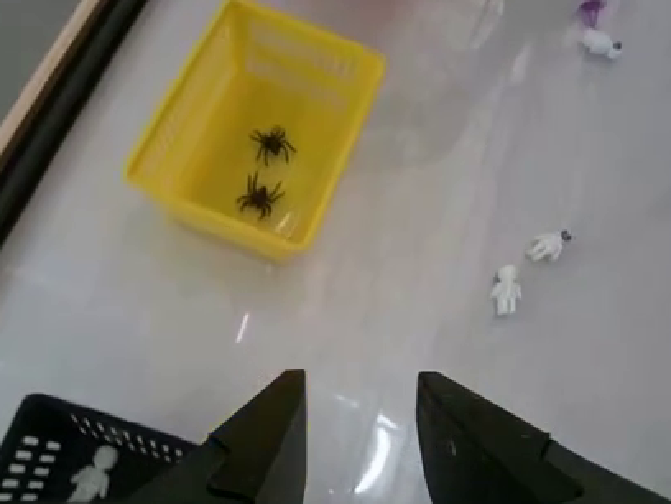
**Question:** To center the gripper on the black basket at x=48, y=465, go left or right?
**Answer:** left

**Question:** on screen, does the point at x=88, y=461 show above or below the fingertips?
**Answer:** below

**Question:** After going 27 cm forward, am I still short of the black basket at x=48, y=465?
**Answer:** no

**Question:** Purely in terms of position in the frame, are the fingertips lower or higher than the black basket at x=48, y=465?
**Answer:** higher

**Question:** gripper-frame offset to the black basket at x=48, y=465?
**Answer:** left: 15.3 cm; down: 12.3 cm; forward: 13.8 cm

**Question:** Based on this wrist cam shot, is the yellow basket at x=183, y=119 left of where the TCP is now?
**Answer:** yes

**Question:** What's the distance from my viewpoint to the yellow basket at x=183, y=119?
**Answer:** around 33.4 cm

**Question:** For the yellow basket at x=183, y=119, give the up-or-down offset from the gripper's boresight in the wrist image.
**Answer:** up: 4.9 cm

